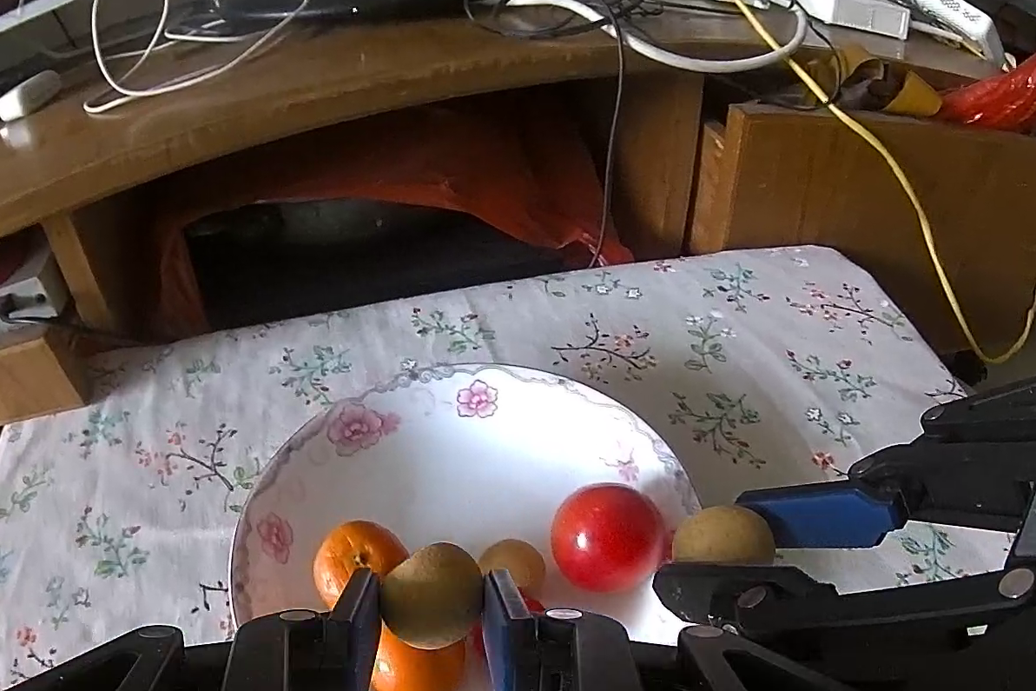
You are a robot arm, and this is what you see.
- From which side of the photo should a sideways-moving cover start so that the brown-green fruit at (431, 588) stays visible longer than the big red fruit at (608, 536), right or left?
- Right.
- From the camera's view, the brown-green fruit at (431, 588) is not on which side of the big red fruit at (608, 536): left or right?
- Right.
